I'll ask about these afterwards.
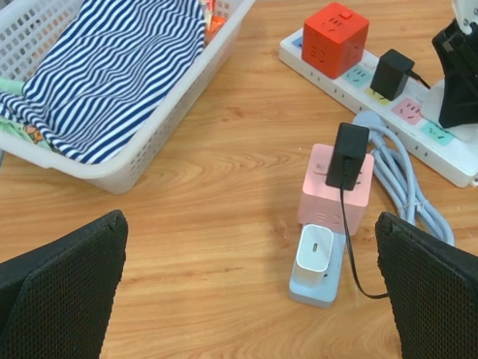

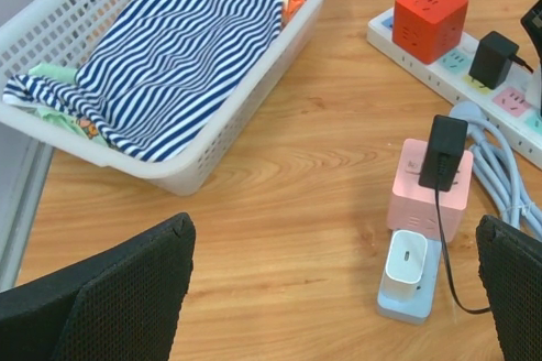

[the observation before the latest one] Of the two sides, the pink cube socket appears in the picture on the right.
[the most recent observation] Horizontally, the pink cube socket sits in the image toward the right.
